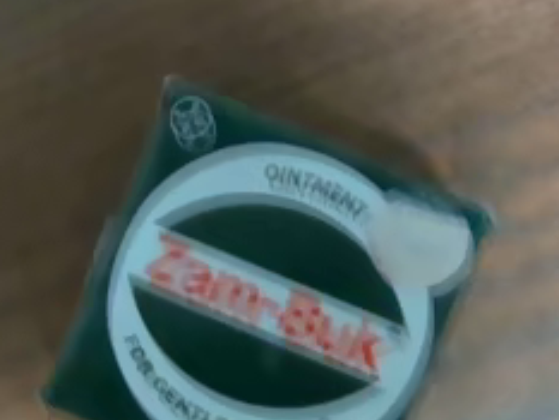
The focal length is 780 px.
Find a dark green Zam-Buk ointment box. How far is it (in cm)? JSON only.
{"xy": [281, 265], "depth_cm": 13.7}
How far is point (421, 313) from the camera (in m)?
0.136
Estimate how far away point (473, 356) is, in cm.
16.1
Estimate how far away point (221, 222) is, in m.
0.138
